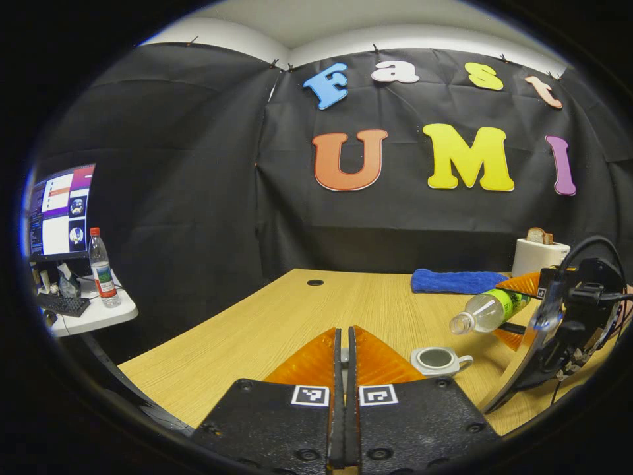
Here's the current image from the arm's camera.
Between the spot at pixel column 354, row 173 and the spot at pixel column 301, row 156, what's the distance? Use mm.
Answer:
264 millimeters.
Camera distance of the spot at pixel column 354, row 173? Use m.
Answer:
0.773 meters.
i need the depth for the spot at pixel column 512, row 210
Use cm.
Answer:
49.5 centimeters.
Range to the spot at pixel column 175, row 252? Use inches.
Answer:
26.4 inches.
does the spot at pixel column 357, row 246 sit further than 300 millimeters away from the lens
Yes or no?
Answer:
Yes.
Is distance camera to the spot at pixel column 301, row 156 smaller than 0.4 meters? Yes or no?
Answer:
No.
